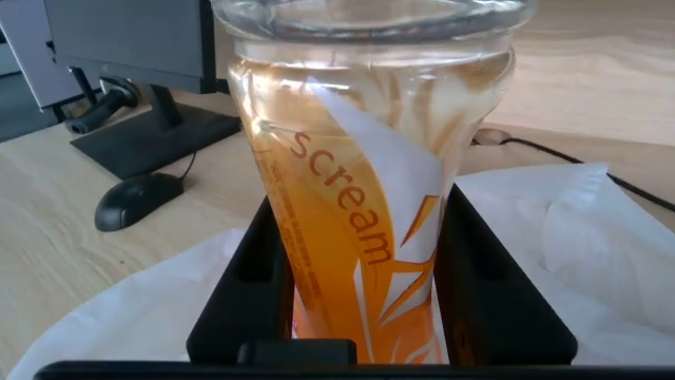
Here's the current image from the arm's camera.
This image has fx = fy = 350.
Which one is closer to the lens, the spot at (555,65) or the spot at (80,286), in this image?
the spot at (80,286)
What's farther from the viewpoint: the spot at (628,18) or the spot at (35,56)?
the spot at (35,56)
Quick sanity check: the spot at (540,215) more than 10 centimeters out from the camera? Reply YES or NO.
YES
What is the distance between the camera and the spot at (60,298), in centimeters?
approximately 26.1 centimeters
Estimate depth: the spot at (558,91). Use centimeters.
approximately 35.9 centimeters
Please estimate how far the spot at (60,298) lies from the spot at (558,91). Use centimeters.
approximately 49.3 centimeters
